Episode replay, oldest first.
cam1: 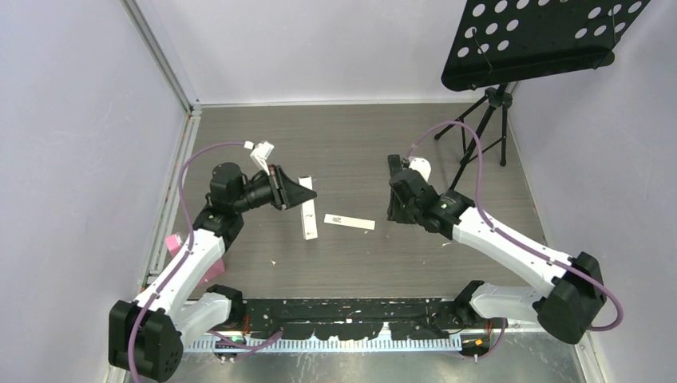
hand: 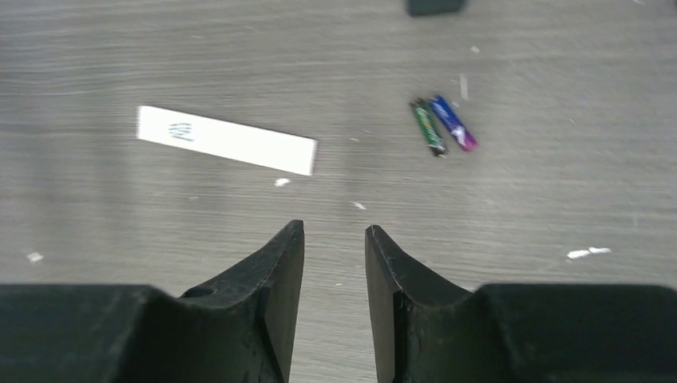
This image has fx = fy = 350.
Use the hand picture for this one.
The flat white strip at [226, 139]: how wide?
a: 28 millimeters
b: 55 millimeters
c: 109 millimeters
a
